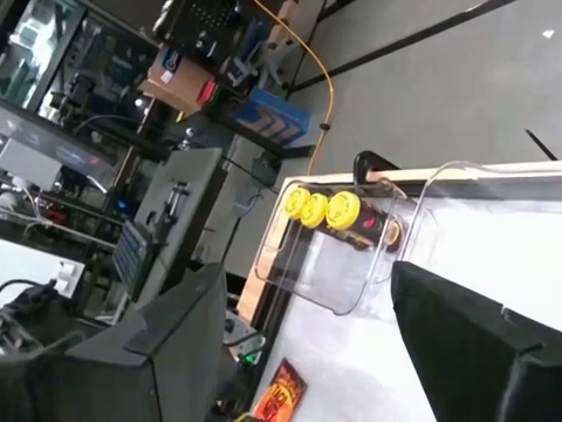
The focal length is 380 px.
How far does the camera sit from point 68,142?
84.0 cm

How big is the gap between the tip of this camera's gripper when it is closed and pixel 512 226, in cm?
39.0

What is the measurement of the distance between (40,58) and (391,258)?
11.852ft

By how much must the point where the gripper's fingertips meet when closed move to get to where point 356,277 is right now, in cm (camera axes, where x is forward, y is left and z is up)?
(46.6, -10.4, -8.1)

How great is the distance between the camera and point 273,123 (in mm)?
2775

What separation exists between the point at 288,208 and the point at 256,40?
3169mm

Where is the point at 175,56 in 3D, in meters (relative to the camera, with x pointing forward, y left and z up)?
(2.215, 0.619, 0.899)

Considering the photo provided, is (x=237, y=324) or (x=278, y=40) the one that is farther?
(x=278, y=40)

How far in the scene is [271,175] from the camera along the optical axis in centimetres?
291.5

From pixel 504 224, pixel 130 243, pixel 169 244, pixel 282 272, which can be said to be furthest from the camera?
pixel 130 243

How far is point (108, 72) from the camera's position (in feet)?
10.919

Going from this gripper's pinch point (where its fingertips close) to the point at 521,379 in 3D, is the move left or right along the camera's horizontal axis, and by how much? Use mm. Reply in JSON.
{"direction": "right", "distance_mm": 27}

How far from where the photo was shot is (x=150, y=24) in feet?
10.742

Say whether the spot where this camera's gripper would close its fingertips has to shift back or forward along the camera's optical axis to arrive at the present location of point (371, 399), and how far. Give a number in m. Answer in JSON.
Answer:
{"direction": "forward", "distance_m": 0.364}

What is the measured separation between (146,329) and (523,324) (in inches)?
2.65

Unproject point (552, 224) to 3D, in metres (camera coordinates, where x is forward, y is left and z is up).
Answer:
(0.383, -0.273, -0.014)

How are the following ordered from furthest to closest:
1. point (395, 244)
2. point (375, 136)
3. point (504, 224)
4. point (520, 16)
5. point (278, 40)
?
1. point (278, 40)
2. point (375, 136)
3. point (520, 16)
4. point (395, 244)
5. point (504, 224)

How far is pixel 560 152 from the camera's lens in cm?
127.0

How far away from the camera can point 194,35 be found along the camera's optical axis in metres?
2.091

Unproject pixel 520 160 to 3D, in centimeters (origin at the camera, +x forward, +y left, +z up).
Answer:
(137.0, -86.2, 18.4)

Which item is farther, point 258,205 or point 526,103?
point 258,205

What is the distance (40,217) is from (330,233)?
3120mm

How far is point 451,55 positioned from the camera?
6.262 feet

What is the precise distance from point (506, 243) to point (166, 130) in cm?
344.1

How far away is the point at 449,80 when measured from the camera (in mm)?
1845

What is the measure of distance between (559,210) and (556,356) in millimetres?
405

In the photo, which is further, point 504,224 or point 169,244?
point 169,244
